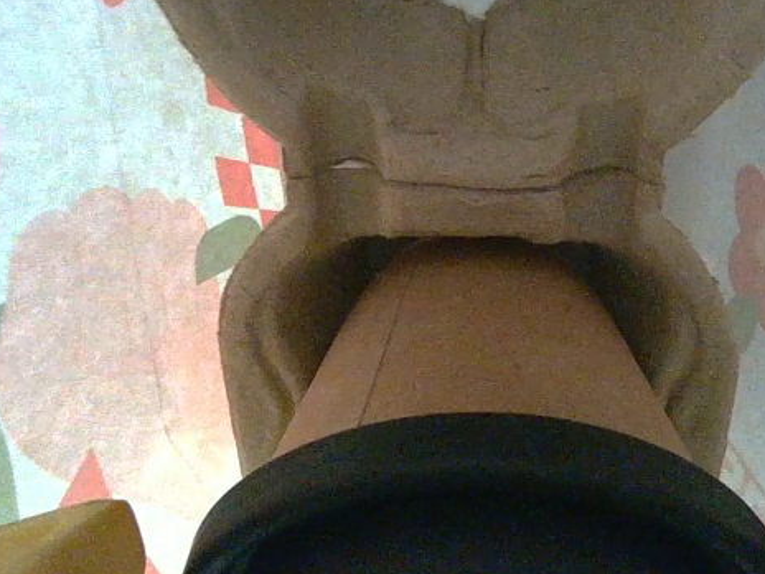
(1) To increase the distance from the takeout coffee at (490, 335), which vertical direction in the image should the gripper take?
Solution: down
(2) With respect to the black lid at (474, 550), where is the takeout coffee at (490, 335) in depth from the camera: farther or closer?
Solution: farther
(3) If the robot picked up the black lid at (474, 550) and carried it over to the takeout coffee at (490, 335), would it move up or down in the image?
Solution: up
